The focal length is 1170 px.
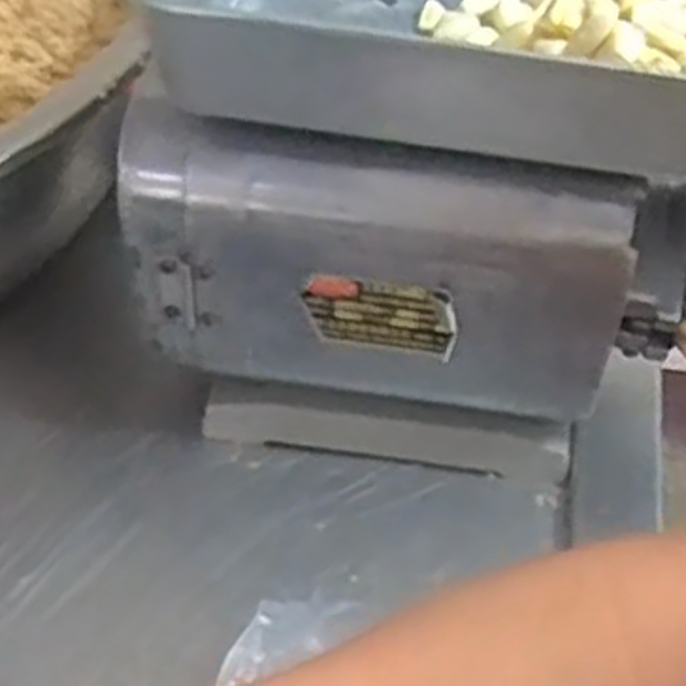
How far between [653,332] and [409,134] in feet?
0.574

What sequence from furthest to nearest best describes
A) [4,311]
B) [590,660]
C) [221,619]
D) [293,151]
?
[4,311]
[221,619]
[293,151]
[590,660]

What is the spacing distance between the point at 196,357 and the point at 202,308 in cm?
3.8

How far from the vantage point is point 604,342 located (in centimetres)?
60.1

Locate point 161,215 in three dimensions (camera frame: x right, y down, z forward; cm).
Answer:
(-8.9, -6.2, 58.5)

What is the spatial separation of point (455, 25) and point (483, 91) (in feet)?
0.330

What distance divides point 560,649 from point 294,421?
351 millimetres

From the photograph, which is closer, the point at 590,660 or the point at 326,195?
the point at 590,660

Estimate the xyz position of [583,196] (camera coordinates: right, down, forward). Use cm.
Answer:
(11.4, -6.9, 55.2)

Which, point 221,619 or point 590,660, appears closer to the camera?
point 590,660

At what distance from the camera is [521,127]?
20.20 inches

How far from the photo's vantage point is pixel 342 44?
0.487 metres

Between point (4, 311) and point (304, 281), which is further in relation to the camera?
point (4, 311)

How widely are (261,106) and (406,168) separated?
0.074 m

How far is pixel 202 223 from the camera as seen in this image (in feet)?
1.907

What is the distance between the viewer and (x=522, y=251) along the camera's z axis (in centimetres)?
56.5

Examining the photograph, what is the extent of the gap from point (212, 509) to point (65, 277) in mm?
204

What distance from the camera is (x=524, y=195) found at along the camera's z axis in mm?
556

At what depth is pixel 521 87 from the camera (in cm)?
49.0

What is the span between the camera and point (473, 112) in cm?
50.9

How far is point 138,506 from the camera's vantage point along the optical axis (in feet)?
2.190

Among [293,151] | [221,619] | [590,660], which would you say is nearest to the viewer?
[590,660]

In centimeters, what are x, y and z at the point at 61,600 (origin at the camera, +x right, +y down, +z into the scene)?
(-15.0, 13.8, 62.7)
